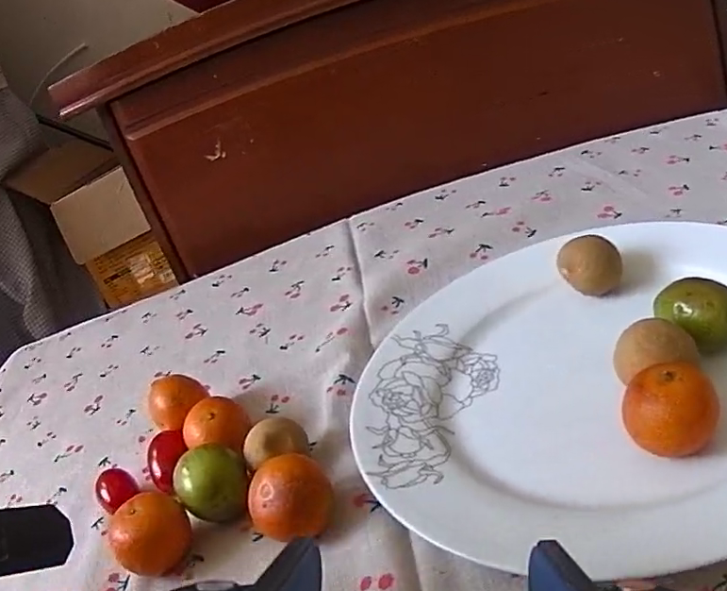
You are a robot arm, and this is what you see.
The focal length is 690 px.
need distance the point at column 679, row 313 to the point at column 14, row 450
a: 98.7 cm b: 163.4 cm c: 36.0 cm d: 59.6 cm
c

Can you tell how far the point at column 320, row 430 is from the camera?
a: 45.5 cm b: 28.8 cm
b

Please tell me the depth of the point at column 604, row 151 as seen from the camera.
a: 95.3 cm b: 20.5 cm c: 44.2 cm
c

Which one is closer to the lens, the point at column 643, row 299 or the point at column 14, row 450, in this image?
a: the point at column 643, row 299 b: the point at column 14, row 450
a

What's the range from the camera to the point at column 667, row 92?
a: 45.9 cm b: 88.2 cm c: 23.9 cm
a

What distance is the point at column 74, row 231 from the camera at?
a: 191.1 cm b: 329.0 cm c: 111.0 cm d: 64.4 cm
d

